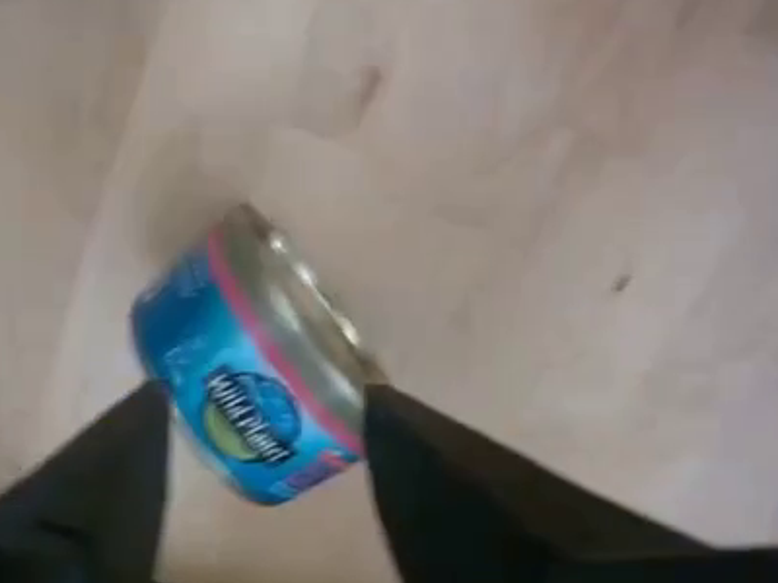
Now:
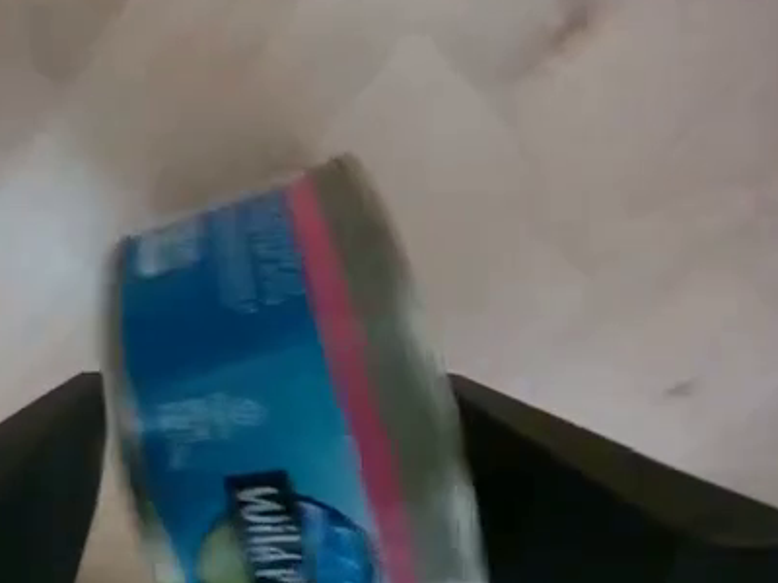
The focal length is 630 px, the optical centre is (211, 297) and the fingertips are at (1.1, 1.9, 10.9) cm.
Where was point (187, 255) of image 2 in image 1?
[164, 282]
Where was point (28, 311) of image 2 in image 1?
[107, 364]
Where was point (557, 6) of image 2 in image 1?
[356, 74]
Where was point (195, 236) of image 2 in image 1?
[167, 271]
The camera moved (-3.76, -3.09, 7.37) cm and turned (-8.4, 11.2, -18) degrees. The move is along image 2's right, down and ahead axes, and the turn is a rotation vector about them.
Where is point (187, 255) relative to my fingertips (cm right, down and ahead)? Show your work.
Same point in image 1: (164, 282)
Lens distortion: small
Corrected for the turn = (164, 282) rotated by (8.4, -11.2, 18) degrees = (59, 153)
Shift in x = 59 - 187 = -128 px
Pixels from centre = 59 - 211 = -152 px
Depth = (focal length * move right - pixels from centre * move ahead) / shift = (630 * (-3.76) - (-152) * 7.37) / (-128) = (-2368.8 - (-1120.24)) / (-128) = -1248.56 / (-128) = 9.8 cm
Right of the camera = (x - centre x) * depth / focal length = (187 - 211) * 9.8 / 630 = -0.4 cm
Down from the camera = (y - centre y) * depth / focal length = (255 - 297) * 9.8 / 630 = -0.7 cm
Offset = (right, down, depth) - fingertips = (-0.4, -0.7, 9.8) - (1.1, 1.9, 10.9) = (-1.5, -2.6, -1.1) cm
Between the fingers? no
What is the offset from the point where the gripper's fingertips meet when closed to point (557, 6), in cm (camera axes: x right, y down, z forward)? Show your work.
Same point in image 1: (356, 74)
Lens distortion: small
Corrected for the turn = (356, 74) rotated by (8.4, -11.2, 18) degrees = (314, 15)
Shift in x = 314 - 557 = -243 px
Pixels from centre = 314 - 211 = 103 px
Depth = (focal length * move right - pixels from centre * move ahead) / shift = (630 * (-3.76) - 103 * 7.37) / (-243) = (-2368.8 - 759.11) / (-243) = -3127.91 / (-243) = 12.9 cm
Right of the camera = (x - centre x) * depth / focal length = (557 - 211) * 12.9 / 630 = 7.1 cm
Down from the camera = (y - centre y) * depth / focal length = (6 - 297) * 12.9 / 630 = -6.0 cm
Offset = (right, down, depth) - fingertips = (7.1, -6.0, 12.9) - (1.1, 1.9, 10.9) = (6.0, -7.9, 2.0) cm
Between the fingers? no
